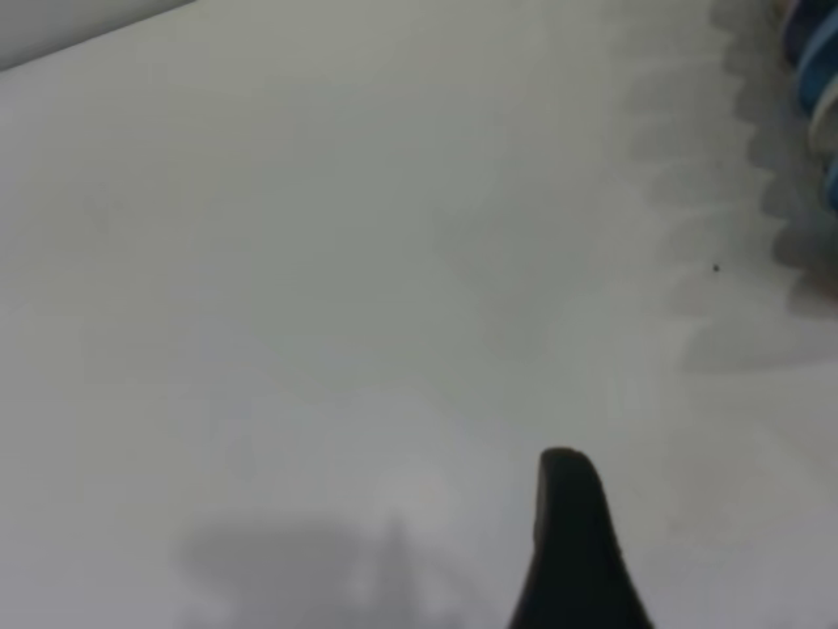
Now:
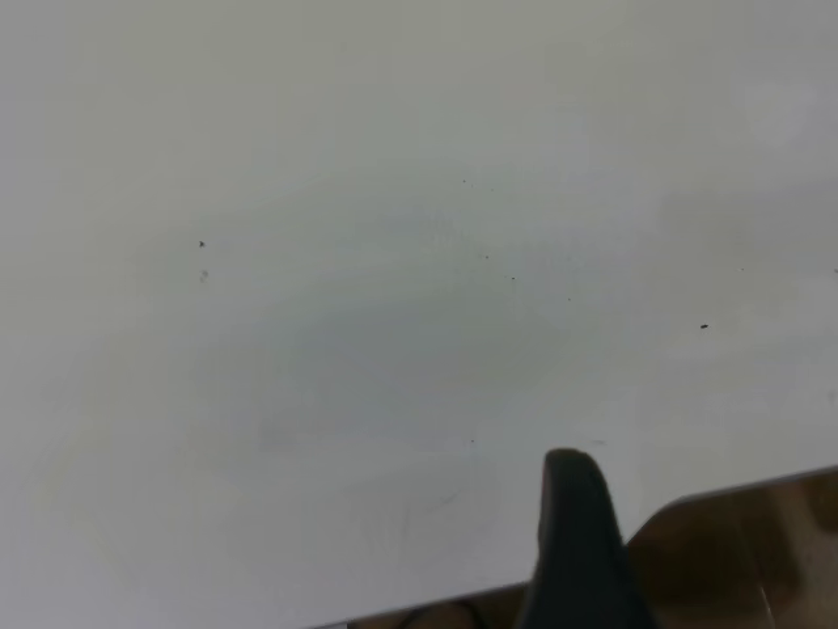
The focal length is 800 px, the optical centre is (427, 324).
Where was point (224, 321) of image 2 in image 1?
out of view
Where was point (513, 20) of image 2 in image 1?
[335, 322]
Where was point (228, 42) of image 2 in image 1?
[30, 412]
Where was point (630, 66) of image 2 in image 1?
[456, 353]
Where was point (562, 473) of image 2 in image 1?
on the gripper
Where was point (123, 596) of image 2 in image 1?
out of view
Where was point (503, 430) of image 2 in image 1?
out of view
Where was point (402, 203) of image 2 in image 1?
[274, 562]
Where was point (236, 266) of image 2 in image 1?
out of view
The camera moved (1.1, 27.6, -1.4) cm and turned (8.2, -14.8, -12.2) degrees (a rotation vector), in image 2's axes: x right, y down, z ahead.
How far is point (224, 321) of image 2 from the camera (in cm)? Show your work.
Same point in image 1: out of view, so can't triangulate
Depth: about 46.5 cm
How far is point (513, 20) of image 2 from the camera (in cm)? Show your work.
Same point in image 1: (335, 322)
Lens distortion: small
Without the rotation = (335, 322) rotated by (-8.2, 14.8, 12.2) degrees = (532, 440)
Parallax in y = 440 - 20 = 420 px
Pixels from centre = 440 - 324 = 116 px
Depth = (focal length * move down - pixels from centre * move ahead) / parallax = (800 * 27.6 - 116 * (-1.4)) / 420 = (22080 - (-162.4)) / 420 = 22242.4 / 420 = 53.0 cm
